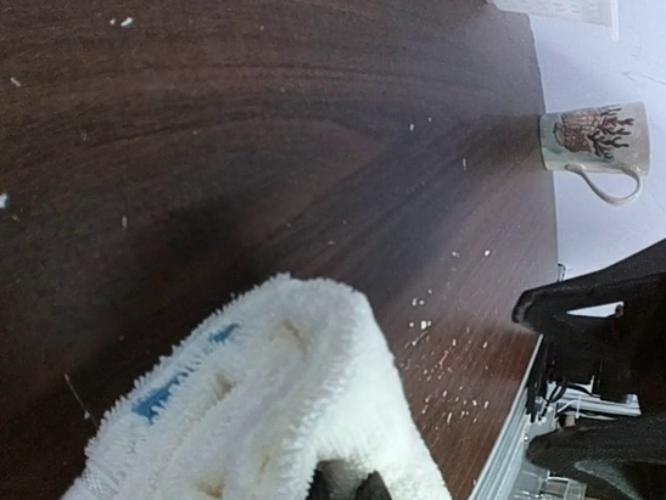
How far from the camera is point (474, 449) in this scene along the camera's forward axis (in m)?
0.269

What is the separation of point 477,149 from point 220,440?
0.782ft

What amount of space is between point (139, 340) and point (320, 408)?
0.042 m

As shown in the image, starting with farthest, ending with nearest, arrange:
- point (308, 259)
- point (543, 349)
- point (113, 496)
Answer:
1. point (543, 349)
2. point (308, 259)
3. point (113, 496)

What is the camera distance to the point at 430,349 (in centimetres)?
19.5

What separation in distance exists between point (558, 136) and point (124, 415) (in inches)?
20.19

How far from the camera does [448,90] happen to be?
0.213 metres

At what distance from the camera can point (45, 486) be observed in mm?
59

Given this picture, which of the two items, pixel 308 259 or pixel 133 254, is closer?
pixel 133 254

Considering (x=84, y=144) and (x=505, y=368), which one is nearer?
(x=84, y=144)

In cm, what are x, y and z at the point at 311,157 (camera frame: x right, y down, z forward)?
(-0.7, -2.8, 12.4)

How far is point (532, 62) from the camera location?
1.495ft

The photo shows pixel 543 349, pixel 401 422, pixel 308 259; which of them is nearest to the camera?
pixel 401 422

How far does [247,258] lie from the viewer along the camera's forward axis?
0.105 metres

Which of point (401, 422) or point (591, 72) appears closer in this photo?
point (401, 422)

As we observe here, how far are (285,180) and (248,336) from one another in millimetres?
48

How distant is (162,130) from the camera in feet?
0.276

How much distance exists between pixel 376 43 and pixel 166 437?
6.14 inches

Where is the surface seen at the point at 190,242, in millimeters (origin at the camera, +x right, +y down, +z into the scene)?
(-33, -2, 91)

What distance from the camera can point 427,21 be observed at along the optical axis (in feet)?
0.640

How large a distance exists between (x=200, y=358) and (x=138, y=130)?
0.051m

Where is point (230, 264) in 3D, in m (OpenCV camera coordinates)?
(-0.026, 0.004, 0.100)

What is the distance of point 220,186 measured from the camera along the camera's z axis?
98mm
